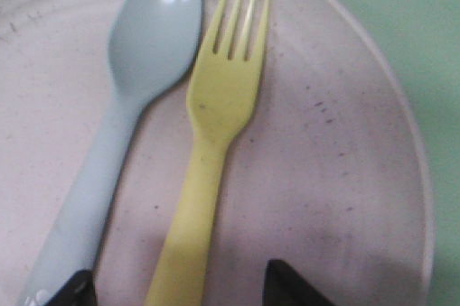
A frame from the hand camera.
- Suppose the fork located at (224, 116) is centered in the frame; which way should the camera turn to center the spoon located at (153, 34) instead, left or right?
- left
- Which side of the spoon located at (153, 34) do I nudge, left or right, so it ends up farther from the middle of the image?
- right
